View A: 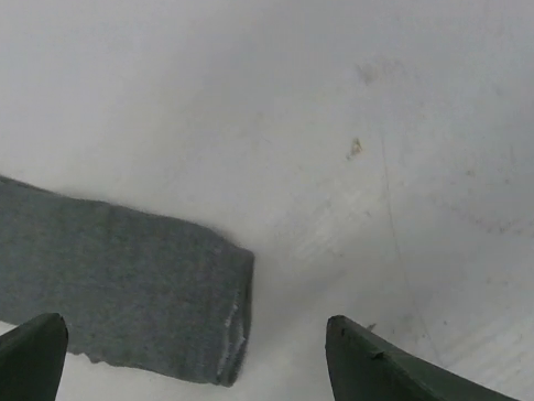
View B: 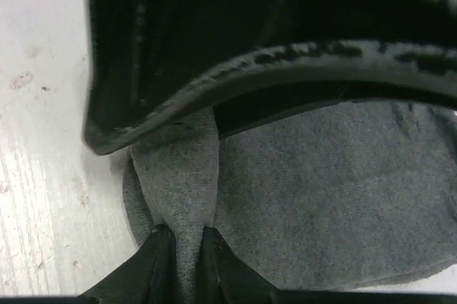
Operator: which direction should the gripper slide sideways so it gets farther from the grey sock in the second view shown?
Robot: left
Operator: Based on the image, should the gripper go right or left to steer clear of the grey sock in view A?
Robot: right
